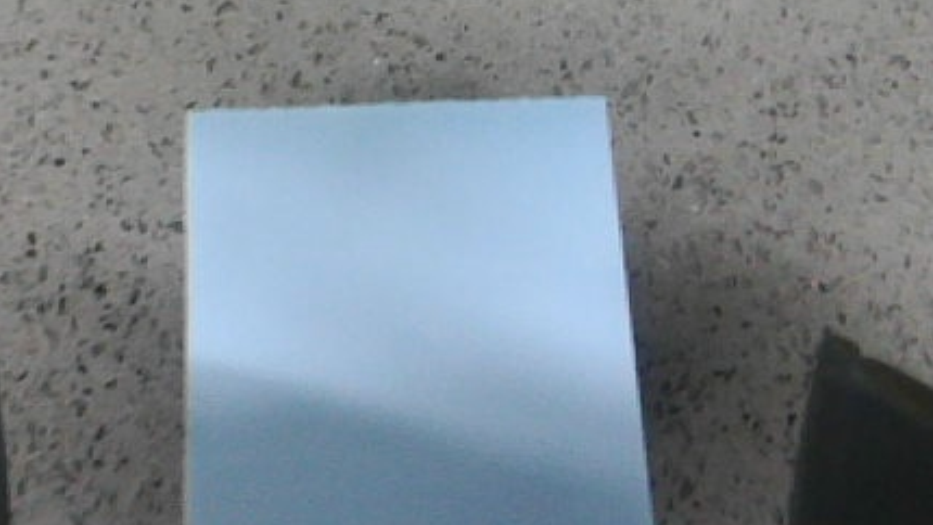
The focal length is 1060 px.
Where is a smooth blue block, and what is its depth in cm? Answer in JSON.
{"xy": [417, 402], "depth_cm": 14.0}
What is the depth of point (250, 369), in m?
0.141
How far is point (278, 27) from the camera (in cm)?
21.4
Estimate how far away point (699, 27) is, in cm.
21.8
